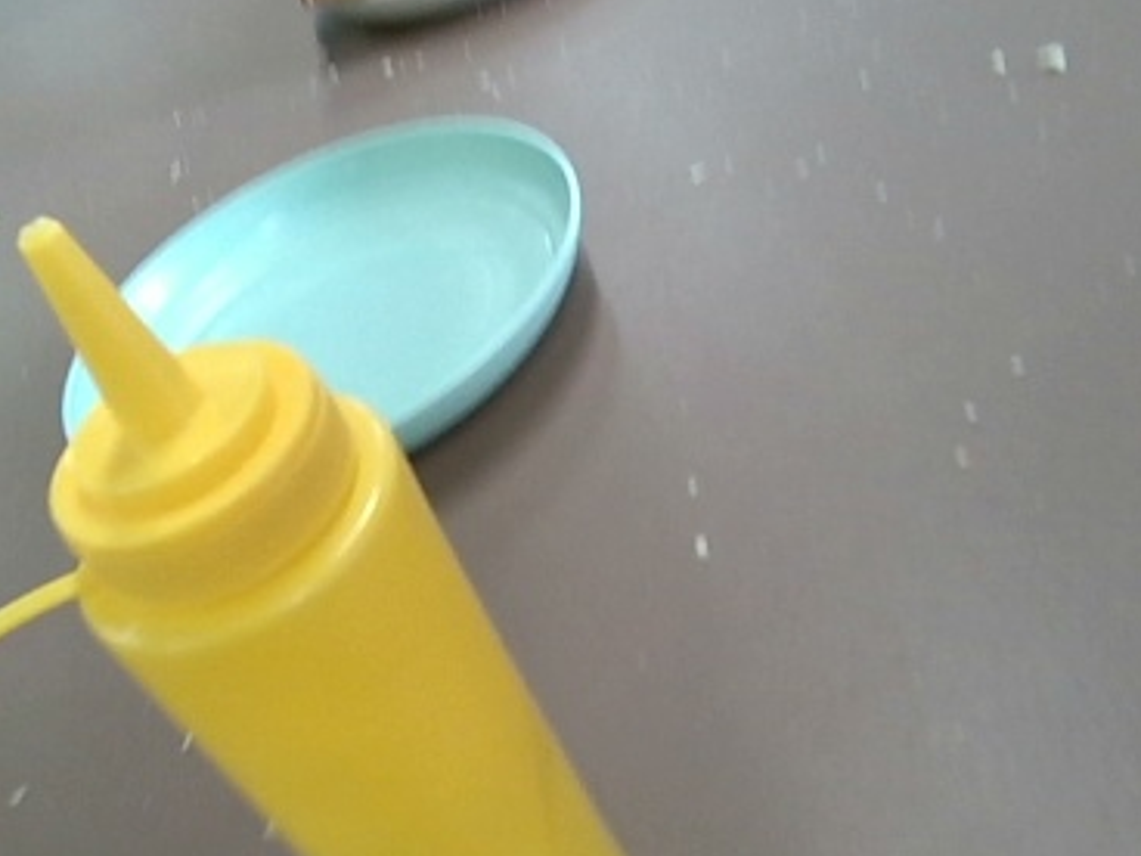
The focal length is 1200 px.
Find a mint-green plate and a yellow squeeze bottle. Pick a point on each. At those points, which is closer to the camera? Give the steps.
Mint-green plate: pixel (404, 252), depth ≈ 45.7 cm
Yellow squeeze bottle: pixel (274, 578), depth ≈ 14.4 cm
Compare the depths: 14.4 < 45.7
Closer to the camera: yellow squeeze bottle
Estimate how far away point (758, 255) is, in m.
0.385
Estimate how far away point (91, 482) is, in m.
0.142
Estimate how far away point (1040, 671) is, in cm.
25.1
